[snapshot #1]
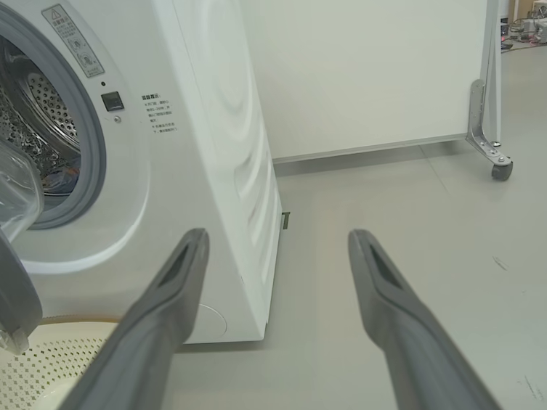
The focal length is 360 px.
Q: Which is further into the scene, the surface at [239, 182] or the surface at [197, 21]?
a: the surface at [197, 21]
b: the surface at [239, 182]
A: b
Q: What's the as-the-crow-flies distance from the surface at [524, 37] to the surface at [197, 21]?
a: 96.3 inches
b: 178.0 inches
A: a
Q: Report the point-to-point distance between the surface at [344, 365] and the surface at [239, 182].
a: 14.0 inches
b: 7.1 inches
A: a
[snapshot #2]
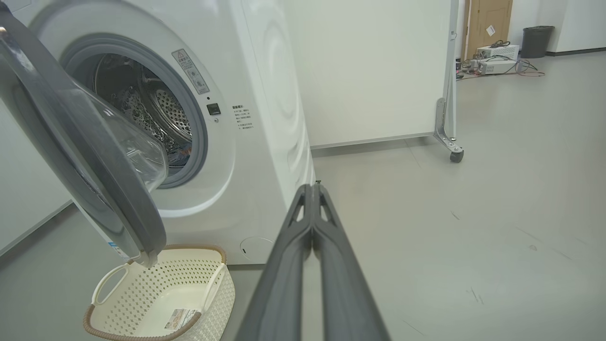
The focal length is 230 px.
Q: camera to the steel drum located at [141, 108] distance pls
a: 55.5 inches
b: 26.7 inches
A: b
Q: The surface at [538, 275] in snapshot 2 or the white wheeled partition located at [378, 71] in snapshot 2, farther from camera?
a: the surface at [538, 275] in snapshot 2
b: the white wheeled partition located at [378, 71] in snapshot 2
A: b
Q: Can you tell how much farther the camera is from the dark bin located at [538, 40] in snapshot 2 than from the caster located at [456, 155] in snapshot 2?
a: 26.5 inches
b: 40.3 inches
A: b
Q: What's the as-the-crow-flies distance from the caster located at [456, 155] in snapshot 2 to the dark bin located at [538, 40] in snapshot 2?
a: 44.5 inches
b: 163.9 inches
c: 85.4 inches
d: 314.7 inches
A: c
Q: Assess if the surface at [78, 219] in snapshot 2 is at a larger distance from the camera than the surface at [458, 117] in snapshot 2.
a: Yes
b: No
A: b
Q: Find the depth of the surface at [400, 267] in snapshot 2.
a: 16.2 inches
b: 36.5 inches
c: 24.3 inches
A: c
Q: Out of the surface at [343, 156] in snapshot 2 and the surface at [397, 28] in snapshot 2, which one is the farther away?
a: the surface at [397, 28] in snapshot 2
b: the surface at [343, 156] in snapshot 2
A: b
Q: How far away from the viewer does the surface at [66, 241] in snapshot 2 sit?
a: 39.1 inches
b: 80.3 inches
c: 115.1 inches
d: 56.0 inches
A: a
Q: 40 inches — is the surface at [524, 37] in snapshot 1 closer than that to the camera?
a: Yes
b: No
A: b
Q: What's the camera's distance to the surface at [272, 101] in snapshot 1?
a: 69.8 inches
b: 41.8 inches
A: b
